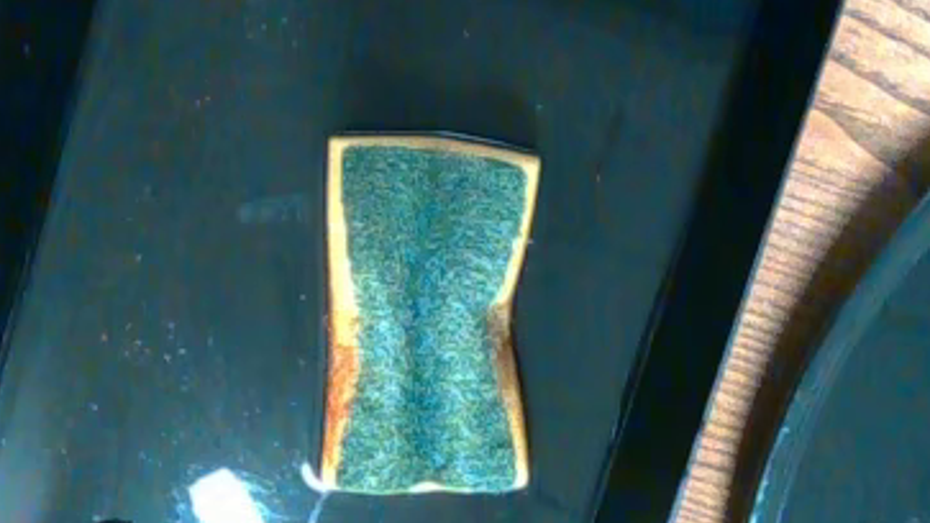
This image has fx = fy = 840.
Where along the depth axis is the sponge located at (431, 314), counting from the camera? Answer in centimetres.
21.9
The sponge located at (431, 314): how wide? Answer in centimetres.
4.9
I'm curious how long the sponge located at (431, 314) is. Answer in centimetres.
9.5
